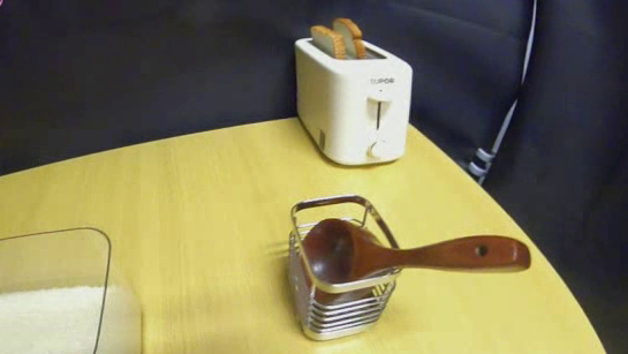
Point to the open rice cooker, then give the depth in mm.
No open rice cooker visible.
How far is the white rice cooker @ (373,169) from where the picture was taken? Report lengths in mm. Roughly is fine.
Not in this picture.
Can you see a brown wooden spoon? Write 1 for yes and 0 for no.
1
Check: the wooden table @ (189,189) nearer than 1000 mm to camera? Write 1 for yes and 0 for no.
1
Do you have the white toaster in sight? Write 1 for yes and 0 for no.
1
